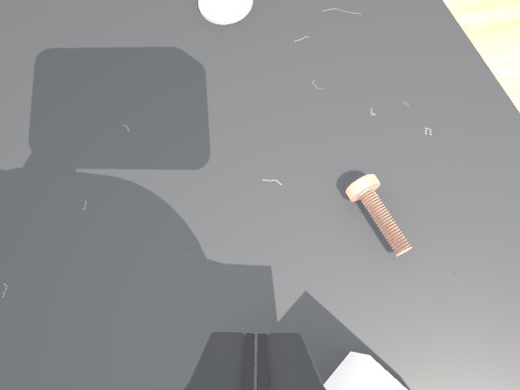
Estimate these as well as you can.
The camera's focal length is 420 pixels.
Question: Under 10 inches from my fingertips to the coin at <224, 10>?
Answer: Yes.

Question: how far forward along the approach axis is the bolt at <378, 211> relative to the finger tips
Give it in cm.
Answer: 4.3 centimeters.

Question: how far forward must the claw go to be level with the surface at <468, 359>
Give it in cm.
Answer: 2.7 centimeters.

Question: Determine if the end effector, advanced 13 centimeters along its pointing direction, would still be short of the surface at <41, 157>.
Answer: No.

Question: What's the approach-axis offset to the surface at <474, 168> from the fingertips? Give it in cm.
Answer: 5.5 centimeters.

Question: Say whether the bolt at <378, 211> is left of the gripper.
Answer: No.

